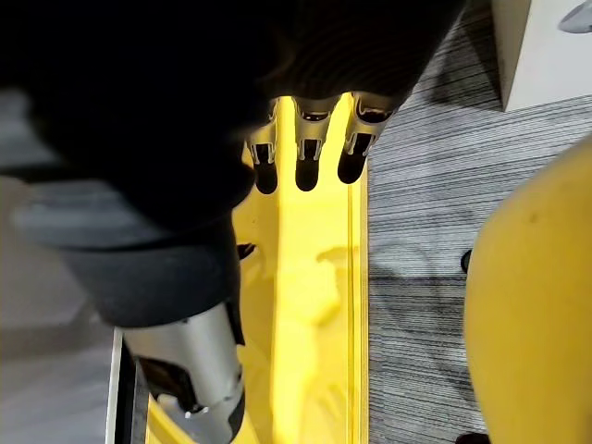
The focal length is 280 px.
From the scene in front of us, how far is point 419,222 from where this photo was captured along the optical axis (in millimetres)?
579

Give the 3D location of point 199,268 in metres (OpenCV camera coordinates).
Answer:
(-0.021, 0.008, 0.066)

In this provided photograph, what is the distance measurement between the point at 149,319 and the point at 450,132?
2.123 ft

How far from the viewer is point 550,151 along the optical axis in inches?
18.46

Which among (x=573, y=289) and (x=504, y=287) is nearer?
(x=573, y=289)

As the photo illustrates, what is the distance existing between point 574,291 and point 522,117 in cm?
54.2

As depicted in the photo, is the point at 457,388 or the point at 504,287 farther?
the point at 457,388

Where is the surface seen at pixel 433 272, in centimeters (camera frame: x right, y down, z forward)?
(28.9, 8.0, 55.8)

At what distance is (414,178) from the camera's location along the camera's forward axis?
1.933 ft

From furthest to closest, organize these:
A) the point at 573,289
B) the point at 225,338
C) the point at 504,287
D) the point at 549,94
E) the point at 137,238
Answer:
the point at 549,94, the point at 504,287, the point at 573,289, the point at 225,338, the point at 137,238

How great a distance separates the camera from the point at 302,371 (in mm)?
430

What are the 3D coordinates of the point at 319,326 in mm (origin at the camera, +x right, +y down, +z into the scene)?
(49, 148, 438)

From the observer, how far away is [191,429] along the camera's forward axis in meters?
0.085

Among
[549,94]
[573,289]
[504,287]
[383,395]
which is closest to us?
[573,289]

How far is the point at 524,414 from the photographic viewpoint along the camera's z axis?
0.134 metres

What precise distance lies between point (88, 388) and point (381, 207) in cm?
90.1

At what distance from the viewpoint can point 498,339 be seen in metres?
0.151

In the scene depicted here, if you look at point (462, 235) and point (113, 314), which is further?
point (462, 235)

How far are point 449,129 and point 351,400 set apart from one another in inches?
20.99

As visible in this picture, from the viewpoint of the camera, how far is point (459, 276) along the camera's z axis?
0.534 m

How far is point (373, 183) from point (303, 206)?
0.250 m

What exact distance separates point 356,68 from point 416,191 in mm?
587

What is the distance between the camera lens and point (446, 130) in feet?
1.849
